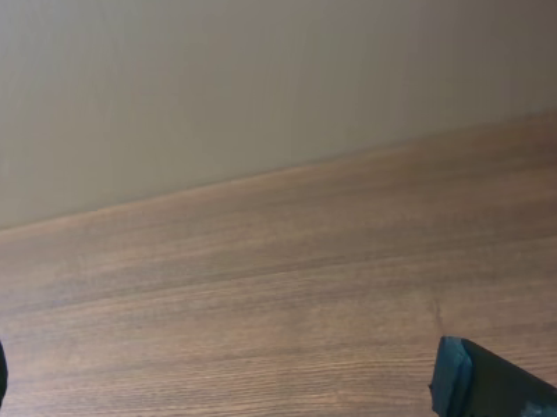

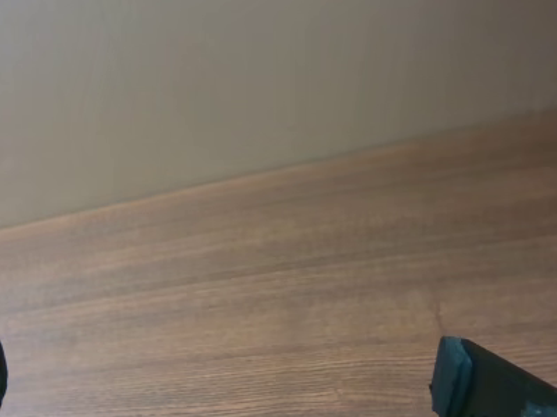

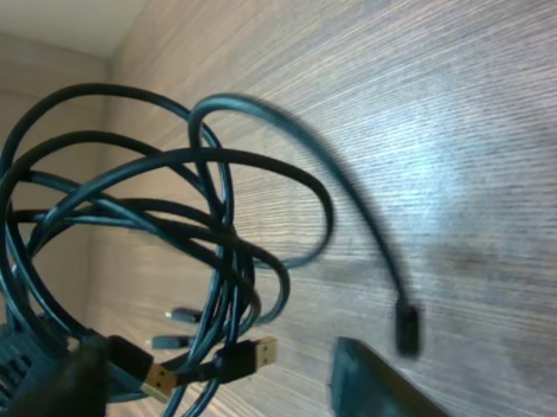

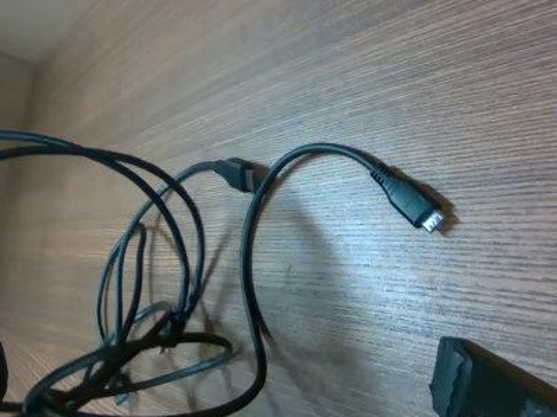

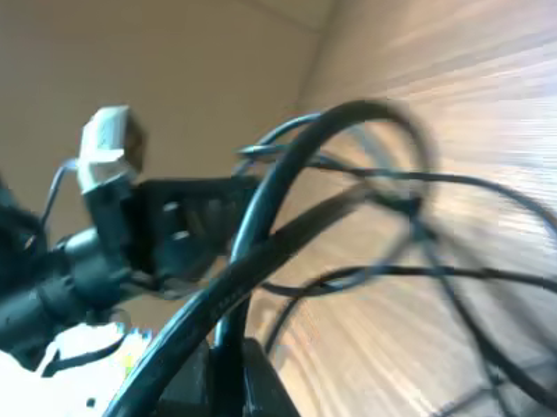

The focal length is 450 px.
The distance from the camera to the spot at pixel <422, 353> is 37.2 cm.
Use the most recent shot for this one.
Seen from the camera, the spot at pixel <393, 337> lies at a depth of 41.2 cm.
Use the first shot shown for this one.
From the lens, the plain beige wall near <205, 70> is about 56.7 cm away.
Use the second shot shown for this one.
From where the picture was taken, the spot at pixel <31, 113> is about 59.2 cm away.
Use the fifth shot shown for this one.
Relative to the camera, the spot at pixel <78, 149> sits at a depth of 80.9 cm.
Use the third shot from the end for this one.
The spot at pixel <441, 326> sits 22.9 cm from the camera.
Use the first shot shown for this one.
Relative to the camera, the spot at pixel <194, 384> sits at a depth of 33.1 cm.
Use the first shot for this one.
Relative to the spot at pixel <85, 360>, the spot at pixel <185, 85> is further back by 19.8 cm.
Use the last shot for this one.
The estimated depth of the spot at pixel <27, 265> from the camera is 27.2 cm.
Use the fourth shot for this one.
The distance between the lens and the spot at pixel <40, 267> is 58.6 cm.
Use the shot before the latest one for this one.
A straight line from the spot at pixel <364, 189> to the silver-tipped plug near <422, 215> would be 4.1 cm long.
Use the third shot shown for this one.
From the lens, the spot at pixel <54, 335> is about 17.8 cm away.
